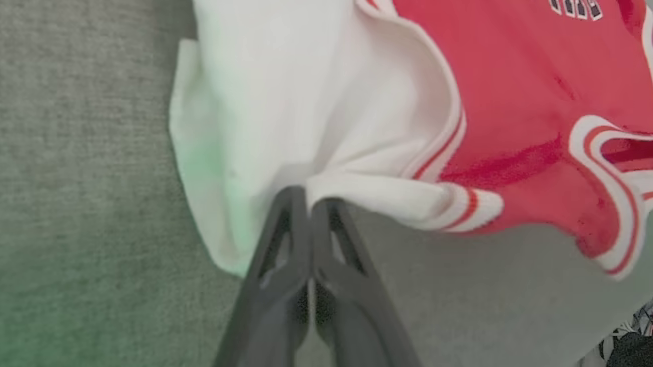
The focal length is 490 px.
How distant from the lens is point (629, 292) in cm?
32.6

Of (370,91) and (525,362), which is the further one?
(525,362)

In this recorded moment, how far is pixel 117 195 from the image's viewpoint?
115 millimetres

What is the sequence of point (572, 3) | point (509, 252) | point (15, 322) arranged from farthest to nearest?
point (572, 3) → point (509, 252) → point (15, 322)

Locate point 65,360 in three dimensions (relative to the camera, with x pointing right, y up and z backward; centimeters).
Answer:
(-5.6, -3.8, -10.8)

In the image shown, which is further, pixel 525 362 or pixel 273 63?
pixel 525 362

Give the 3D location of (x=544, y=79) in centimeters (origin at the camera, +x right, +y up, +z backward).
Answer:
(10.1, 4.8, -22.8)

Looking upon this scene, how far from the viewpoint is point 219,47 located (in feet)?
0.374

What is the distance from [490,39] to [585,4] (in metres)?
0.145

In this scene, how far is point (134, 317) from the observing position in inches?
4.63

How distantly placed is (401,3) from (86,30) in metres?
0.100

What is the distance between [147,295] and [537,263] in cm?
18.6

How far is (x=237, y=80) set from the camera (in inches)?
4.51

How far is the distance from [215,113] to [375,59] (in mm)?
53

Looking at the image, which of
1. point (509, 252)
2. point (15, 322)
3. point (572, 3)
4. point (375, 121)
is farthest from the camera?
point (572, 3)

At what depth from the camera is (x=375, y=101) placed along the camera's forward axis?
0.459 feet

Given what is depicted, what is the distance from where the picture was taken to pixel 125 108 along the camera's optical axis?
0.116 m

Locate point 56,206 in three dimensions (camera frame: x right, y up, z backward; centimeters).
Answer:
(-5.9, -0.5, -10.7)

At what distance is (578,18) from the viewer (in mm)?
285

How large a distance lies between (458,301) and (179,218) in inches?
4.61

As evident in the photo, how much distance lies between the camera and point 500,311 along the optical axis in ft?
0.699

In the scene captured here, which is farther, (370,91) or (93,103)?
(370,91)

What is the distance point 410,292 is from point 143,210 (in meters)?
0.099
